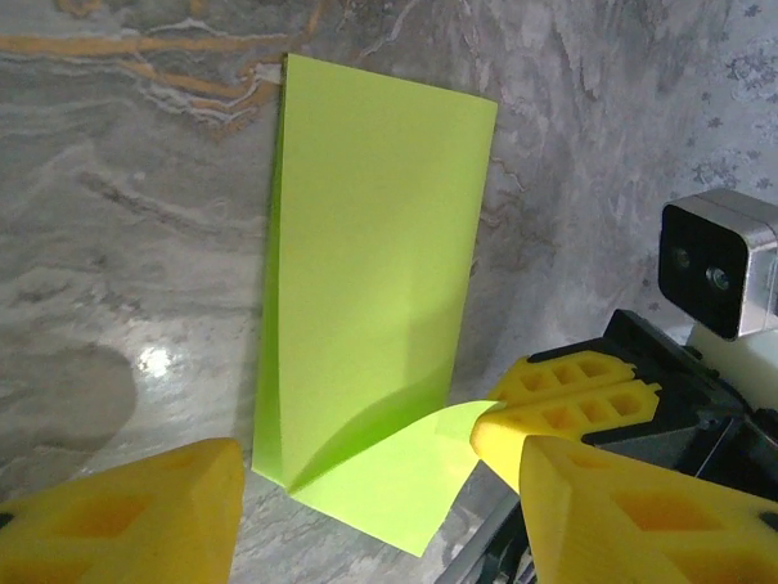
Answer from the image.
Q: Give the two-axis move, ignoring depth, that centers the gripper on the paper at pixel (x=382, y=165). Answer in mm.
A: right 0 / up 42
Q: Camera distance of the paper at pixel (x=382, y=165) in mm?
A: 127
